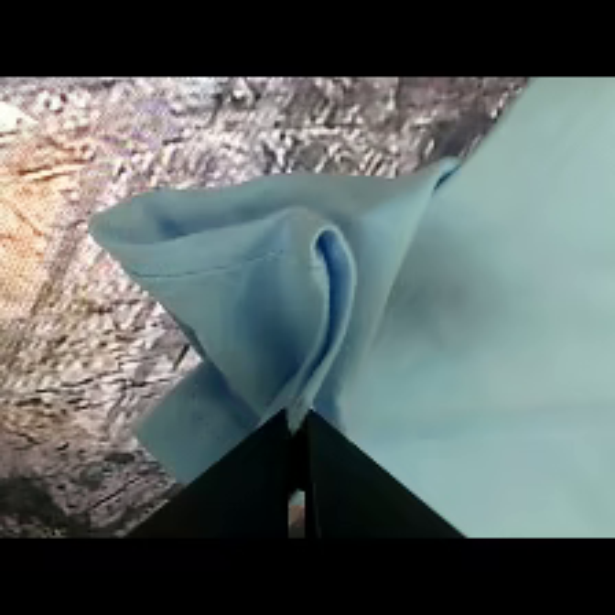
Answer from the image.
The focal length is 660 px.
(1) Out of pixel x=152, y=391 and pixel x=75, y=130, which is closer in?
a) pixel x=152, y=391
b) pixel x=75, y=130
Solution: b)
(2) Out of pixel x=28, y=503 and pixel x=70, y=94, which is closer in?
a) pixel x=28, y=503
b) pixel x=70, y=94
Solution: b)
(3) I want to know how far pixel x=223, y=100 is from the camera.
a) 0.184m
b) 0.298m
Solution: a)
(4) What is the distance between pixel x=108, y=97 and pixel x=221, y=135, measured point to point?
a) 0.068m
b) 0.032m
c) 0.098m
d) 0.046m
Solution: b)
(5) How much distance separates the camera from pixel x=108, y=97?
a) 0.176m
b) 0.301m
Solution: a)
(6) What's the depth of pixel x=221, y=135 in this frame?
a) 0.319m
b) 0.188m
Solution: b)
